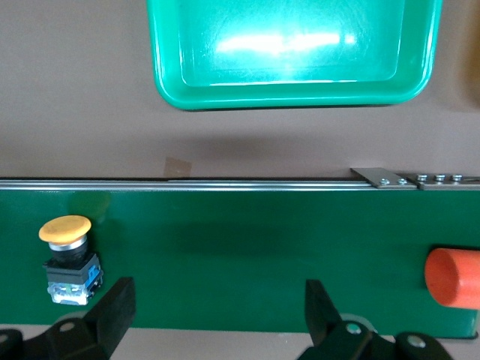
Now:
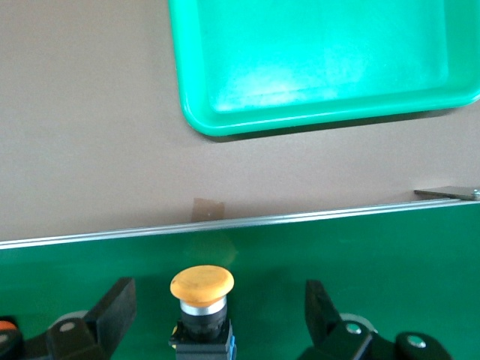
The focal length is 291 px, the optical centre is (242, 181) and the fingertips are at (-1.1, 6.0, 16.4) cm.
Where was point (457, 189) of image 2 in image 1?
[381, 172]
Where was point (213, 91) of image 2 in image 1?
[185, 64]
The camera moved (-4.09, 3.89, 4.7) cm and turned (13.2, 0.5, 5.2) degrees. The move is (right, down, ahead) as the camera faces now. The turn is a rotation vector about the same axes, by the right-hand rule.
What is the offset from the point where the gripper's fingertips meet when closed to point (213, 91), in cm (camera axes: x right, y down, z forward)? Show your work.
Match in image 1: (185, 64)
Lens distortion: small
Corrected for the turn = (185, 64) rotated by (-13.2, -0.5, -5.2) degrees = (179, 142)
Shift in y = 142 - 91 = 51 px
Pixels from centre = 142 - 181 = -39 px
Depth = (focal length * move down - pixels from centre * move ahead) / shift = (291 * 3.89 - (-39) * 4.7) / 51 = (1131.99 - (-183.3)) / 51 = 1315.29 / 51 = 25.8 cm
Right of the camera = (x - centre x) * depth / focal length = (213 - 242) * 25.8 / 291 = -2.6 cm
Down from the camera = (y - centre y) * depth / focal length = (91 - 181) * 25.8 / 291 = -8.0 cm
From the fingertips = (right, down, depth) - fingertips = (-2.6, -8.0, 25.8) - (-1.1, 6.0, 16.4) = (-1.5, -14.0, 9.4) cm
Is that point where the fingertips would close? no
